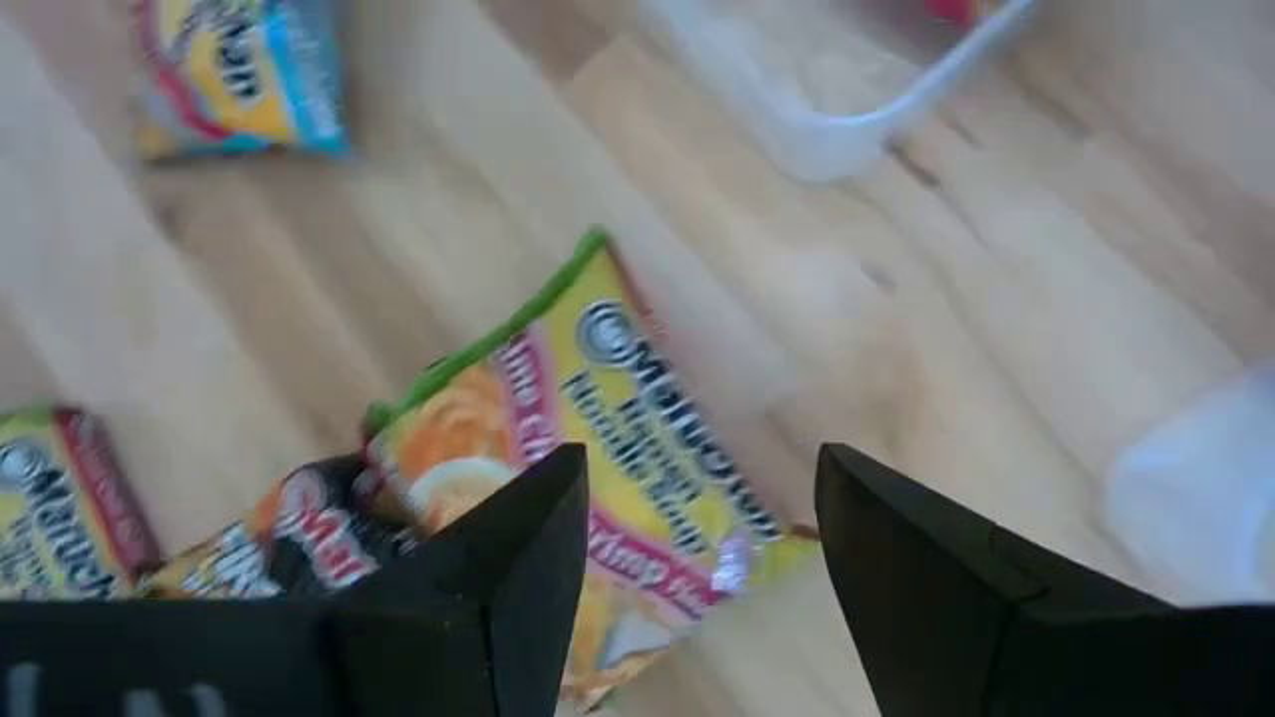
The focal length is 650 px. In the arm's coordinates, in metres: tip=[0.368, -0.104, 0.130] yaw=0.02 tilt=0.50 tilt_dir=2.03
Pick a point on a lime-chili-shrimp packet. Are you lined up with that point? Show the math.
Lime-chili-shrimp packet: pixel (564, 379)
Going straight down, the gripper lands at: (760, 445)
Error right in the picture ~ -0.059 m
Error up in the picture ~ 0.022 m
Picture right, in the arm's axes = (cos(yaw), sin(yaw)) = (cos(0.02), sin(0.02)) = (1.000, 0.020)
Picture up, in the arm's axes = (-sin(yaw), cos(yaw)) = (-0.020, 1.000)
Move = error right * picture right + error up * picture up = -0.059 * (1.000, 0.020) + 0.022 * (-0.020, 1.000) = (-0.059, 0.021) m
Target = tip + move = (0.368, -0.104) + (-0.059, 0.021) = (0.309, -0.083) m
Length of the move = sqrt((-0.059)**2 + 0.021**2) = 0.063 m
Lined up (within 0.02 m)? 0.063 >= 0.02, so no
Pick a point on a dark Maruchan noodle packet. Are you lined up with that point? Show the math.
Dark Maruchan noodle packet: pixel (307, 544)
Going straight down, the gripper lands at: (760, 445)
Error right in the picture ~ -0.149 m
Error up in the picture ~ -0.033 m
Picture right, in the arm's axes = (cos(yaw), sin(yaw)) = (cos(0.02), sin(0.02)) = (1.000, 0.020)
Picture up, in the arm's axes = (-sin(yaw), cos(yaw)) = (-0.020, 1.000)
Move = error right * picture right + error up * picture up = -0.149 * (1.000, 0.020) + (-0.033) * (-0.020, 1.000) = (-0.148, -0.036) m
Target = tip + move = (0.368, -0.104) + (-0.148, -0.036) = (0.220, -0.140) m
Length of the move = sqrt((-0.148)**2 + (-0.036)**2) = 0.152 m
Lined up (within 0.02 m)? 0.152 >= 0.02, so no
